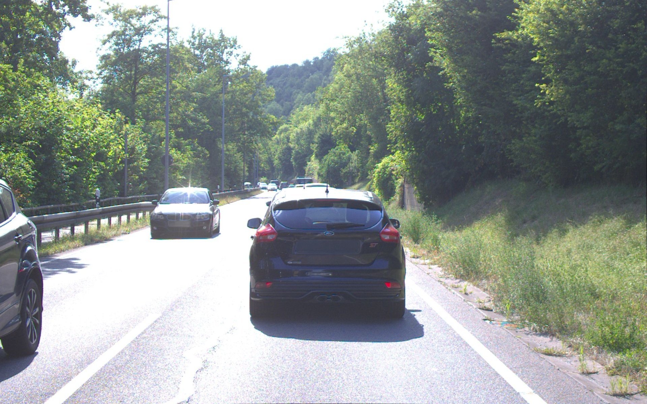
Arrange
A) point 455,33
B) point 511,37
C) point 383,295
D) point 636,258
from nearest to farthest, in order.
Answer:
point 383,295, point 636,258, point 511,37, point 455,33

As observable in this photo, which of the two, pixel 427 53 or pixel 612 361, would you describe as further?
pixel 427 53

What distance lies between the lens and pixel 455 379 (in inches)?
353

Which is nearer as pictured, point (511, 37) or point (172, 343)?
point (172, 343)

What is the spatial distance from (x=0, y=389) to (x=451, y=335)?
475cm

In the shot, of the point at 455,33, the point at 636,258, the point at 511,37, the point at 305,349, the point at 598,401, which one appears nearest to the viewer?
the point at 598,401

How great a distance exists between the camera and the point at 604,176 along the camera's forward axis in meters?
26.8

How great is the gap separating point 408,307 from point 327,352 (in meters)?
2.64

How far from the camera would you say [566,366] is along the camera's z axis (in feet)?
32.0

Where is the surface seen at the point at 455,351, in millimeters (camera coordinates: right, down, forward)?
(1233, 1403, 10634)

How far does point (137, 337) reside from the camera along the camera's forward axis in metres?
11.6

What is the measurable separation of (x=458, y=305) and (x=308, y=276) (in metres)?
2.87

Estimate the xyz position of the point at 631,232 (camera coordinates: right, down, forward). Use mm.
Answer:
(5067, 554, 18876)

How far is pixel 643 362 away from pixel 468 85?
24.2m

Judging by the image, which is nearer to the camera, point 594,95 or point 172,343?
point 172,343

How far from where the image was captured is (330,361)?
9792mm

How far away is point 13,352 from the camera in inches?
390

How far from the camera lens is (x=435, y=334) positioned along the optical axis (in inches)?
465

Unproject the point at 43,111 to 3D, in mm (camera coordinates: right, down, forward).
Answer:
(-10231, -3160, 42608)

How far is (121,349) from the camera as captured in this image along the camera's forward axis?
10.7 metres

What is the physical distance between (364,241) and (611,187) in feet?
47.6

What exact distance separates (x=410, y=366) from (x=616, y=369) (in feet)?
5.51

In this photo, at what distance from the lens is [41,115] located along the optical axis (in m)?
37.5
